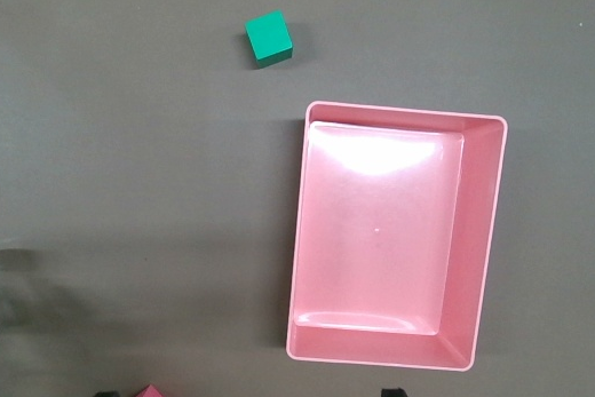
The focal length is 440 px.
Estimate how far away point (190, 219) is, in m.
0.647
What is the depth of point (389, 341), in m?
0.636
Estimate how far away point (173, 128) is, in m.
0.629
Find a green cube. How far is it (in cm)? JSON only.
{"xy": [269, 36], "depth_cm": 56.3}
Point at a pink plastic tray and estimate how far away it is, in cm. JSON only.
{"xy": [401, 182], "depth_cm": 63.6}
